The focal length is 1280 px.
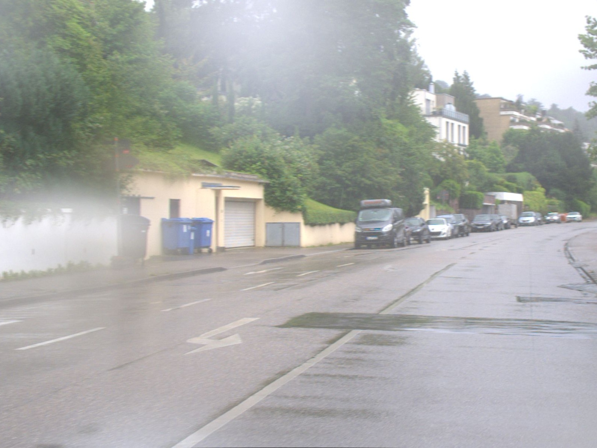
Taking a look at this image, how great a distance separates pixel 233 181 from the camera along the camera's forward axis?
171 feet

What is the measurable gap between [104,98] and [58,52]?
1773 mm

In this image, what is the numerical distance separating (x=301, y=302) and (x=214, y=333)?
550 centimetres

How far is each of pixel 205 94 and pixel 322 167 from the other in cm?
1416

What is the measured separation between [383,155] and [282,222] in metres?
16.0

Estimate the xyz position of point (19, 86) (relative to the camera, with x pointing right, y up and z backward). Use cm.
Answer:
(-623, 304, -2852)

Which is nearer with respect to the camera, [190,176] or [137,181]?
[137,181]

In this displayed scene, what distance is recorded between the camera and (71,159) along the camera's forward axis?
31.5 metres

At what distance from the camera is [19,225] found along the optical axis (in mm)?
28527

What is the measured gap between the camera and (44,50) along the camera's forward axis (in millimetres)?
31868

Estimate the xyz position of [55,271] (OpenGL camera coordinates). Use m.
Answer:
(-5.80, -1.13, -30.40)

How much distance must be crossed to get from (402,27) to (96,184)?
46.4 meters

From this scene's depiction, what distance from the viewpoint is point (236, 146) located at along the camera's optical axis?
63.9 meters

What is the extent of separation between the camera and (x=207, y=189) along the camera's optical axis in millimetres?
49415

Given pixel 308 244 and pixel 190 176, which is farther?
pixel 308 244

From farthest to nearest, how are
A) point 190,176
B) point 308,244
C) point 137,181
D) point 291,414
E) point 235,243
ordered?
1. point 308,244
2. point 235,243
3. point 190,176
4. point 137,181
5. point 291,414

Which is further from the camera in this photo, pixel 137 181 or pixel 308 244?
pixel 308 244

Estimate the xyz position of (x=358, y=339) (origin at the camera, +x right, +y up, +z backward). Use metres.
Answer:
(0.72, -1.38, -15.36)

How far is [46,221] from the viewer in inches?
1183

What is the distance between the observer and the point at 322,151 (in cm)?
6440

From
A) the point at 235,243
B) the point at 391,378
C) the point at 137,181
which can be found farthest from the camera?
the point at 235,243

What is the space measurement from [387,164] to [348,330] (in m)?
57.2

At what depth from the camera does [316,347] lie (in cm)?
1420
